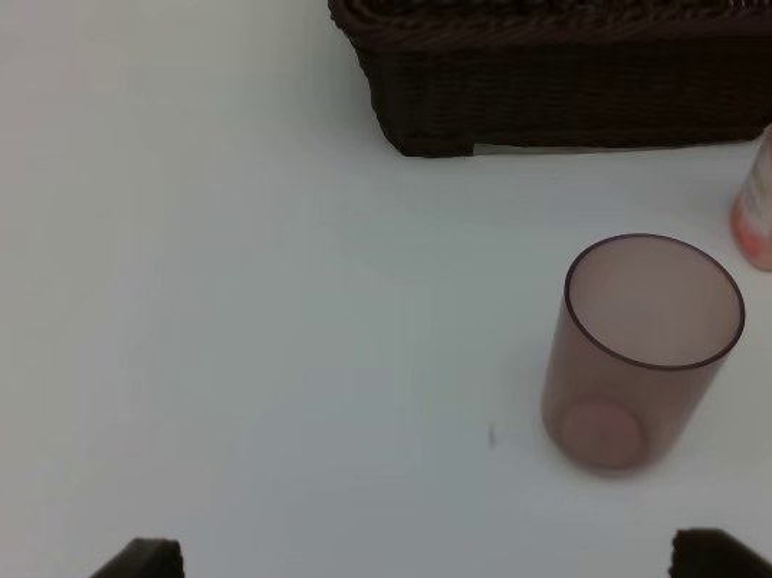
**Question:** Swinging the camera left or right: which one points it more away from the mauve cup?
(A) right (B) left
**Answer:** (B) left

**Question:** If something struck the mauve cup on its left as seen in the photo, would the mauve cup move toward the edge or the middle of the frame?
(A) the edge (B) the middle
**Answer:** (A) the edge

